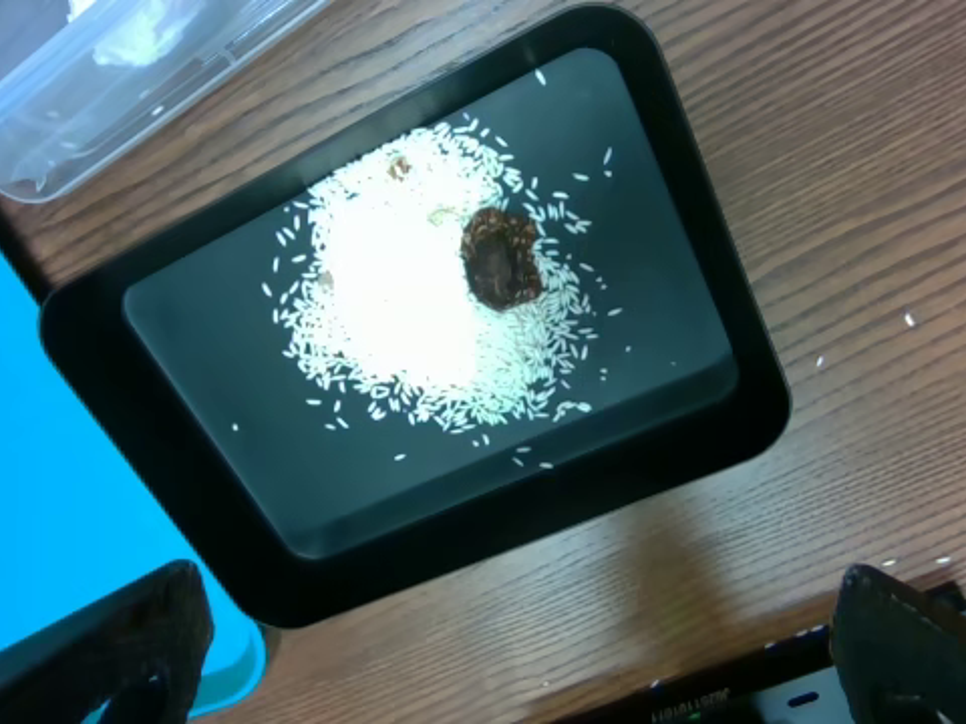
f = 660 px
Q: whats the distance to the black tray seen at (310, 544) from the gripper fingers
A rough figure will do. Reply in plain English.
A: Around 11 in to the black tray.
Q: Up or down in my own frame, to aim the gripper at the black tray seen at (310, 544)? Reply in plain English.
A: It's down.
